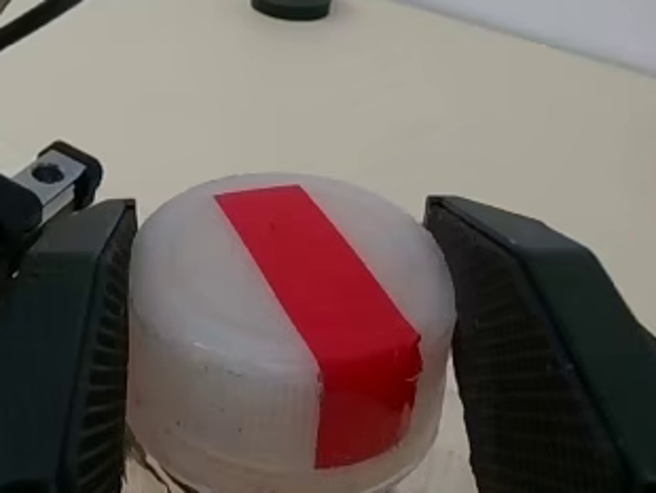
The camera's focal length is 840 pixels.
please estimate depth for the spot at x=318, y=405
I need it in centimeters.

8.3

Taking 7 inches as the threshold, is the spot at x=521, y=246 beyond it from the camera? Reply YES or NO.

NO

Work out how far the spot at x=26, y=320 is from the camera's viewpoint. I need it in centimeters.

7.0

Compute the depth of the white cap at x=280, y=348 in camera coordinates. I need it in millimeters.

82

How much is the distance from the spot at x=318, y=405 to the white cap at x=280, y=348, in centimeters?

0.7

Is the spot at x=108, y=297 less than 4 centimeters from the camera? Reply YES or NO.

NO

